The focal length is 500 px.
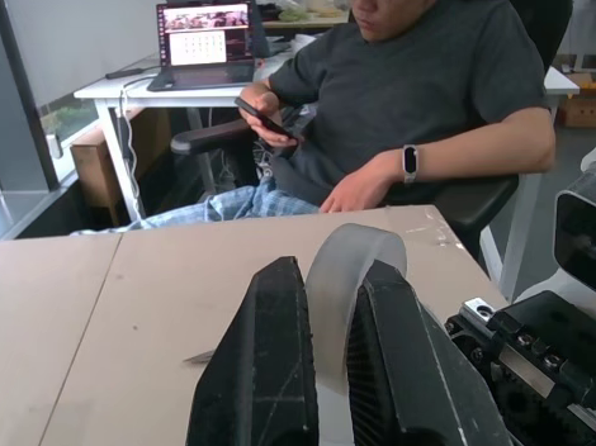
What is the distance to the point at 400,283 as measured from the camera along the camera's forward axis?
0.084 metres

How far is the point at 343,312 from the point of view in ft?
0.289

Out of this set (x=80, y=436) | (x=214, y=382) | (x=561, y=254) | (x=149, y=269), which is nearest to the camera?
(x=214, y=382)

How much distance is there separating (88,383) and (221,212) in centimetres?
62.2

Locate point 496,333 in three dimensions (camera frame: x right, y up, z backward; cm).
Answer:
(6.4, -3.6, -16.5)

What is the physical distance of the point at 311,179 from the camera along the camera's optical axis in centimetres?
102.0

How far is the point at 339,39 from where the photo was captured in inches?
41.51

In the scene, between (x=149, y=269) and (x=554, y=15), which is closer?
(x=149, y=269)

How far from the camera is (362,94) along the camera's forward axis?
3.278 ft

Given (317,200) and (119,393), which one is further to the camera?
(317,200)

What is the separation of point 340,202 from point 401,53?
1.039 ft

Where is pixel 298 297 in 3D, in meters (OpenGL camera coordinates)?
(0.000, -0.012, -0.079)

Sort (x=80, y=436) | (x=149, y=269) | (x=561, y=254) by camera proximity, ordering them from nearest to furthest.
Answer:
1. (x=561, y=254)
2. (x=80, y=436)
3. (x=149, y=269)

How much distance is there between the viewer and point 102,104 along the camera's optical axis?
56.32 inches

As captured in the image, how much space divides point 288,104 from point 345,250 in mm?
1111

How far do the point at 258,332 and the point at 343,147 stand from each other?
97.3 centimetres

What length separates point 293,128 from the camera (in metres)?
1.091

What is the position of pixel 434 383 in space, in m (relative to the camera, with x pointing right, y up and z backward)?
(0.017, -0.021, -0.065)

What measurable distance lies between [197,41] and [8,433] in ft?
4.678

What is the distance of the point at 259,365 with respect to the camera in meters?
0.065

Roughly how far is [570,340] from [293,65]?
1059mm

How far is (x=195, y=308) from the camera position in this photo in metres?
0.467
